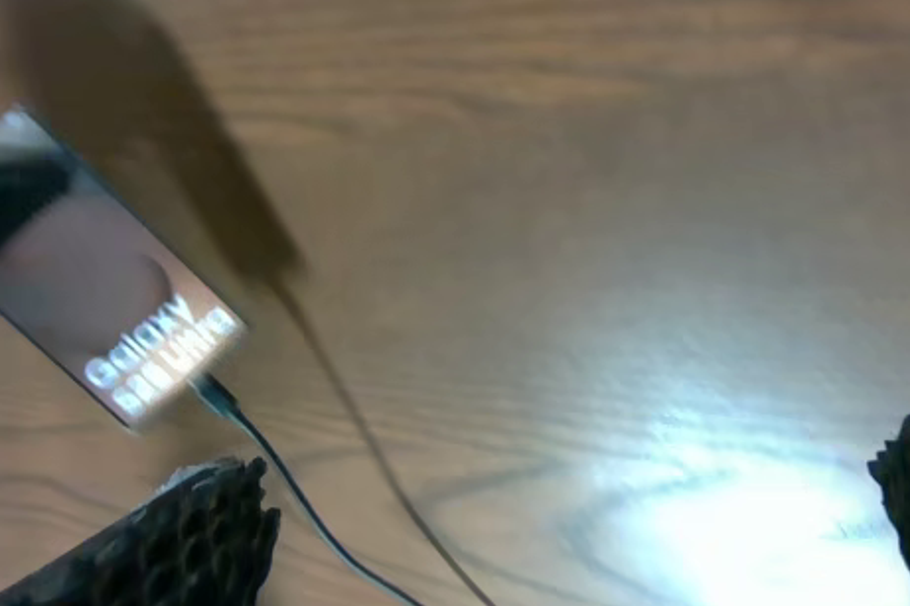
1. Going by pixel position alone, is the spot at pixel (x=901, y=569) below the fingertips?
Yes
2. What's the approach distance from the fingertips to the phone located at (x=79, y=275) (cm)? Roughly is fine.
21 cm
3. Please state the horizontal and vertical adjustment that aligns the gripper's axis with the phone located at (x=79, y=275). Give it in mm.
Left: 239 mm, down: 69 mm
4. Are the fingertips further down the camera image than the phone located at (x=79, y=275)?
Yes
